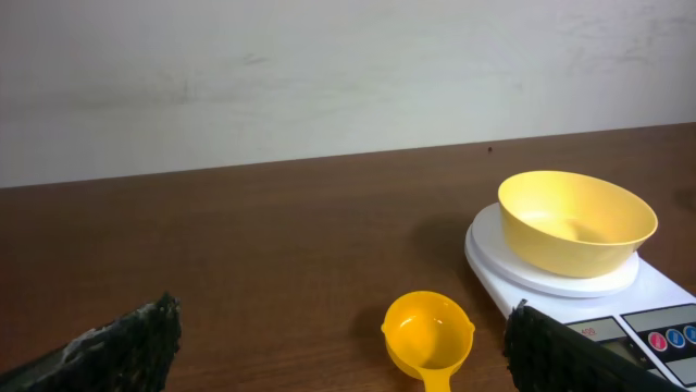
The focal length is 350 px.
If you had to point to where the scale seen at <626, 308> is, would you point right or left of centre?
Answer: right
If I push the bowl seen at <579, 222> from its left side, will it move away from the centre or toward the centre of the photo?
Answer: away from the centre
